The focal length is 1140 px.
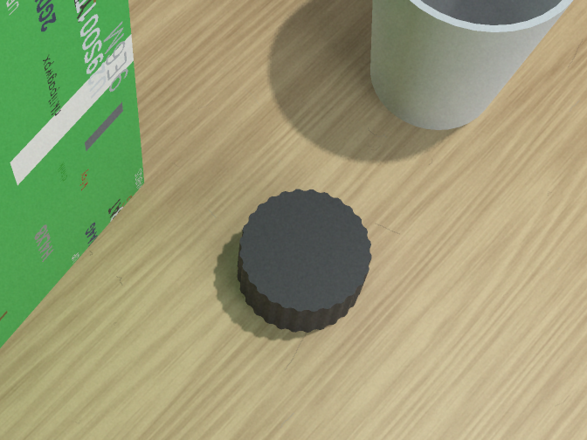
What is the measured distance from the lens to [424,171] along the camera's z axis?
499 mm

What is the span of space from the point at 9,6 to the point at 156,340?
0.191 m

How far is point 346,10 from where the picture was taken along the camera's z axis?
530 mm

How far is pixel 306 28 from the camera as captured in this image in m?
0.524

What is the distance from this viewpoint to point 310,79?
1.685 ft

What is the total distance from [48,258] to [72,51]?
0.114 meters

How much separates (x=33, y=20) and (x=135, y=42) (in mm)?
199

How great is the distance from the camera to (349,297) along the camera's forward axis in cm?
44.7

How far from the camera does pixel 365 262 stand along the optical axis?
45.1cm

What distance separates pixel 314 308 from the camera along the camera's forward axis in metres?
0.442

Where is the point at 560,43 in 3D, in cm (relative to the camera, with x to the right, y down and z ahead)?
(12.5, -8.3, 53.2)

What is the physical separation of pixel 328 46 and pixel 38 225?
17.5cm

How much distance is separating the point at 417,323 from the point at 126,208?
13.1cm

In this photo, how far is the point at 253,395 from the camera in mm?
452

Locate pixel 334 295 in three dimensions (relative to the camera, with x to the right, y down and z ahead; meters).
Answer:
(0.016, 0.030, 0.445)

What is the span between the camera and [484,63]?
0.441m

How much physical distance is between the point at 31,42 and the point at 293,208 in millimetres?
161

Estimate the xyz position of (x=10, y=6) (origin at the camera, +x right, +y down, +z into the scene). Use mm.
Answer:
(-75, -57, 301)
